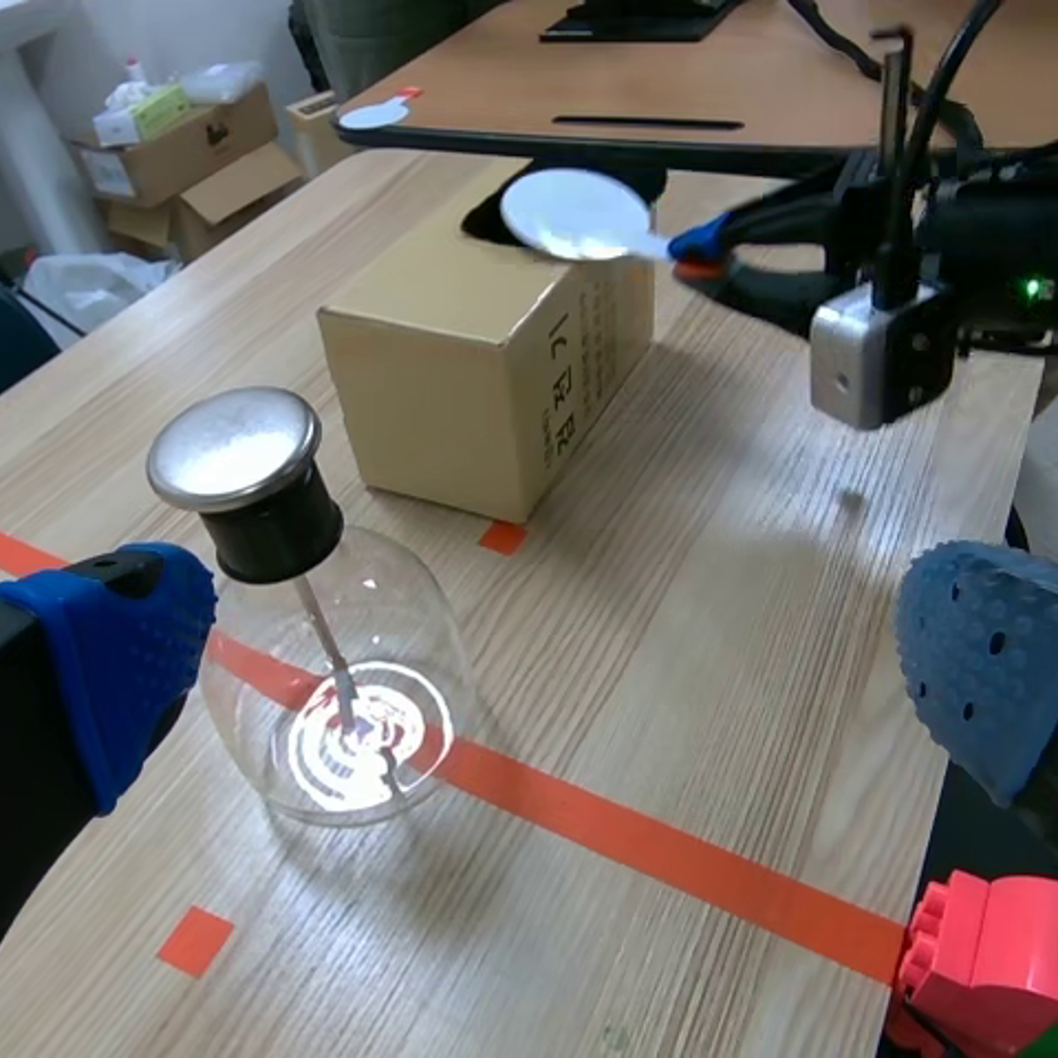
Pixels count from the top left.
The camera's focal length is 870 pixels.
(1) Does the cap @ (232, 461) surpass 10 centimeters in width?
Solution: no
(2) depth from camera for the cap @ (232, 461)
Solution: around 235 millimeters
